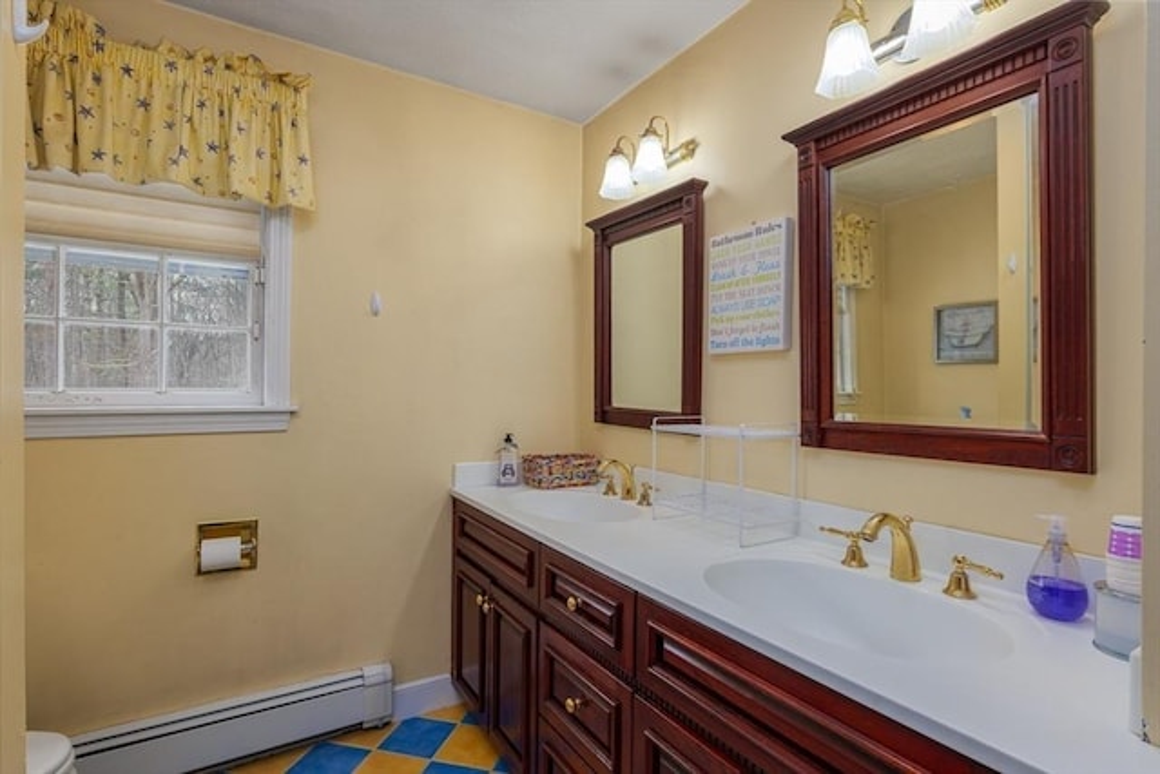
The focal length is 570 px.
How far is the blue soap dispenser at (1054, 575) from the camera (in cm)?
97.6
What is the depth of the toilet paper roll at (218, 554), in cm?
178.9
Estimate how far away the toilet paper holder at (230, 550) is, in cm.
183.8
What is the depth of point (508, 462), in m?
2.258
